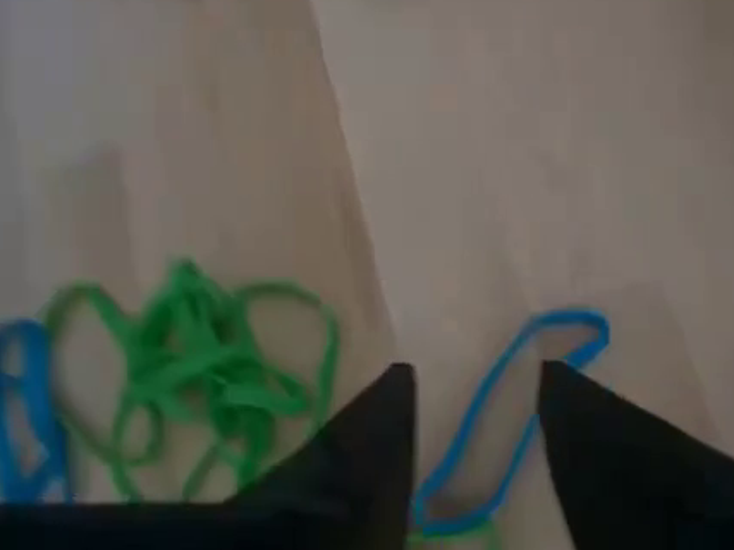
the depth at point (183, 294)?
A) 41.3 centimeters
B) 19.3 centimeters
B

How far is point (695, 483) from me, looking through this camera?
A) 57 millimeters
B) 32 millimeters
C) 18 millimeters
A

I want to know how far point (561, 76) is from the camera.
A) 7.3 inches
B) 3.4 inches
A

